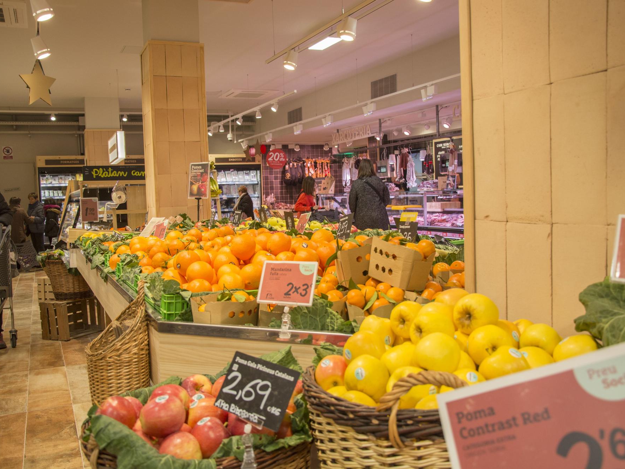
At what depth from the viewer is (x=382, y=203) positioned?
629 cm

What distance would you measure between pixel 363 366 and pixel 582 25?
43.9 inches

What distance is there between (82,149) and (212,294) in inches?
592

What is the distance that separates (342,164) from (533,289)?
14750mm

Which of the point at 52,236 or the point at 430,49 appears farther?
the point at 52,236

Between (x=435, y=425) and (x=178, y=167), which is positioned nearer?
(x=435, y=425)

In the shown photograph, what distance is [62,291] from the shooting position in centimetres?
559

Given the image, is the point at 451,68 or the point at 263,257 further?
the point at 451,68

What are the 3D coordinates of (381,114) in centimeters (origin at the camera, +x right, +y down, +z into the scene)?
(153, -266, 1160)

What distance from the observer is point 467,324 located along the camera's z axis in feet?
4.36

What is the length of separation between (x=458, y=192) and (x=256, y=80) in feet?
17.5

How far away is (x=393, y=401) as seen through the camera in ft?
3.12

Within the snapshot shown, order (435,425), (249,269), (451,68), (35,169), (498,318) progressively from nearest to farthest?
1. (435,425)
2. (498,318)
3. (249,269)
4. (451,68)
5. (35,169)

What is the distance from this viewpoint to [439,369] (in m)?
1.12

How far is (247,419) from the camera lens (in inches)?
46.1

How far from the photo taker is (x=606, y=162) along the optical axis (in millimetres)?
1437

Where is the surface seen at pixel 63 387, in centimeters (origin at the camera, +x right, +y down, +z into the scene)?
(-193, 118, 399)

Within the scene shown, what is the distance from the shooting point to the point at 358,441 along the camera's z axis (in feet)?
3.34

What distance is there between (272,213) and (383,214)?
2.94 metres

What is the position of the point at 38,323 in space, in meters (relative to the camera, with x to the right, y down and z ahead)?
(-3.30, 1.07, 6.20)

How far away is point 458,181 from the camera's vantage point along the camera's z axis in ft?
29.3

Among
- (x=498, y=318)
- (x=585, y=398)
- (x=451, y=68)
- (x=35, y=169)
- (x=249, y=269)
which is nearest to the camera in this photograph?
(x=585, y=398)

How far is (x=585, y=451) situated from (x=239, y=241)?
2.08 m
